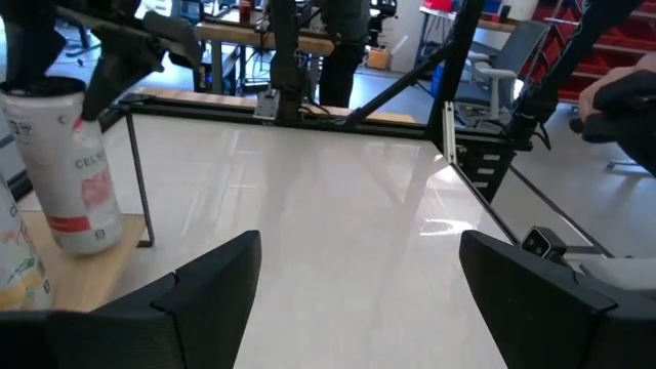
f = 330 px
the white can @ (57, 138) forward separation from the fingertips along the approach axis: 15.7 cm
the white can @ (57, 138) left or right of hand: left
